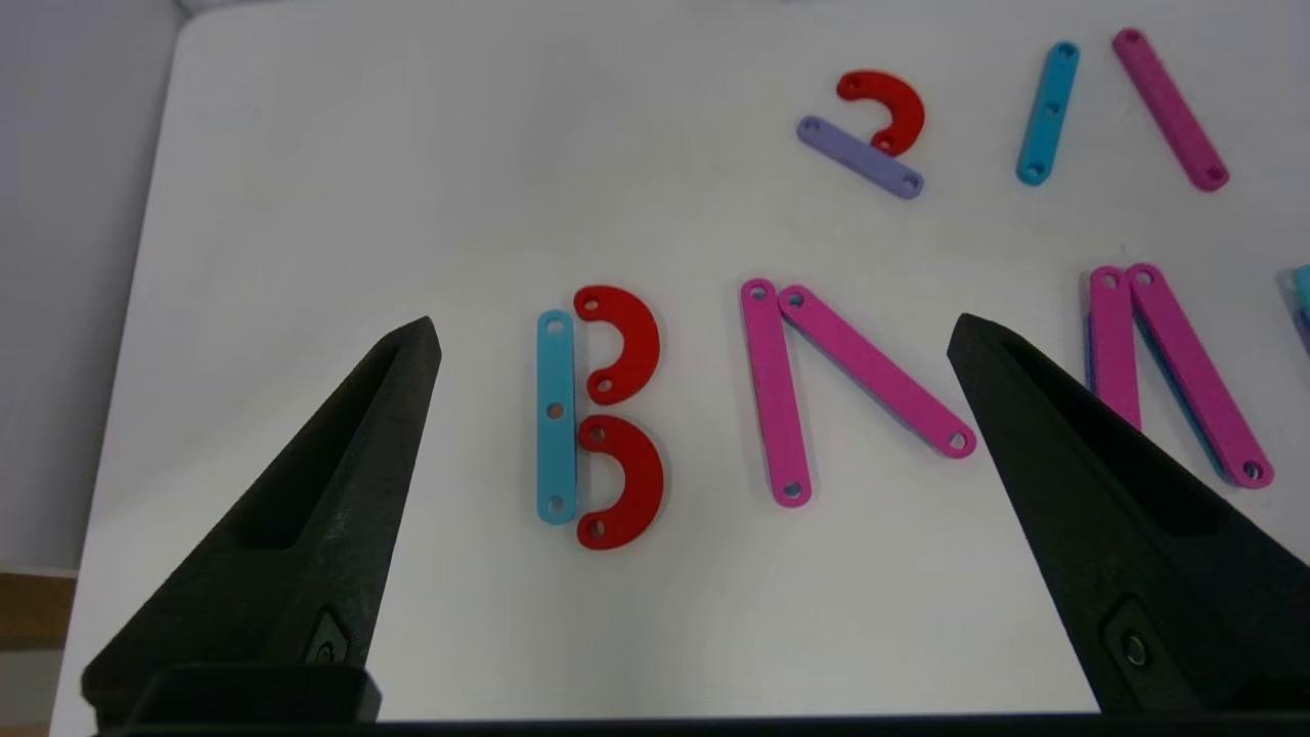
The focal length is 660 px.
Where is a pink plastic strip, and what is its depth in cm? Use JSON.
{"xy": [812, 315], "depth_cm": 37.2}
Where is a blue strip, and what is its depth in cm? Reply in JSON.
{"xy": [557, 436], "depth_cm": 35.2}
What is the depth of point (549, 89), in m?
0.455
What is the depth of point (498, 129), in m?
0.445
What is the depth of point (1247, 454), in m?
0.332
